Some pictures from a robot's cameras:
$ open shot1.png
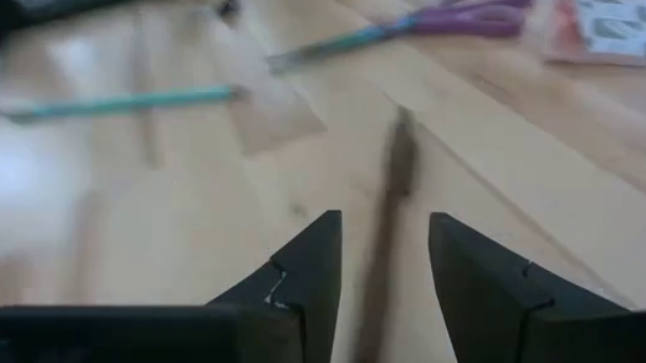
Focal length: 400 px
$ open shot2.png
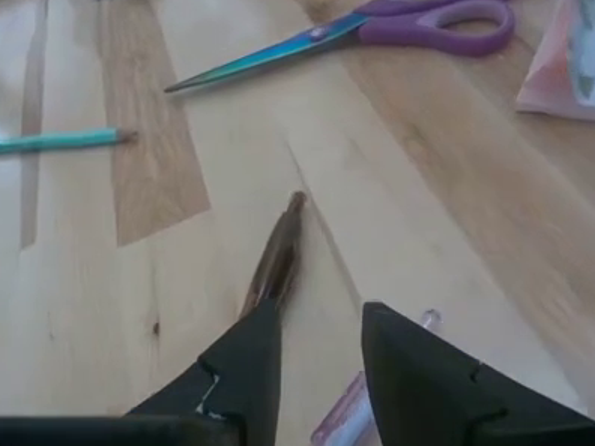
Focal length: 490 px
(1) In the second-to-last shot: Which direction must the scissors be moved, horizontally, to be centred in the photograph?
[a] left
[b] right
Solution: [a]
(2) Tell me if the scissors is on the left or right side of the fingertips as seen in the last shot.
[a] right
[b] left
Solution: [a]
